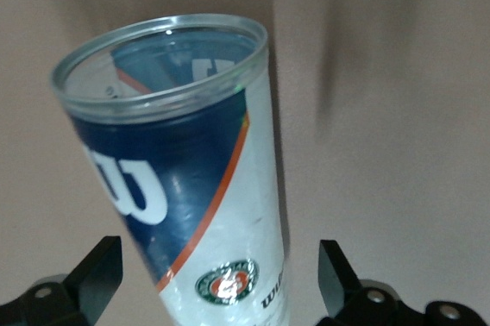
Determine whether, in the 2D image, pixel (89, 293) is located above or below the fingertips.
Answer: below
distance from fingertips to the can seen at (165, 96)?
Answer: 10.5 centimeters
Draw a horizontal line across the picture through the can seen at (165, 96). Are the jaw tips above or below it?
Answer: below
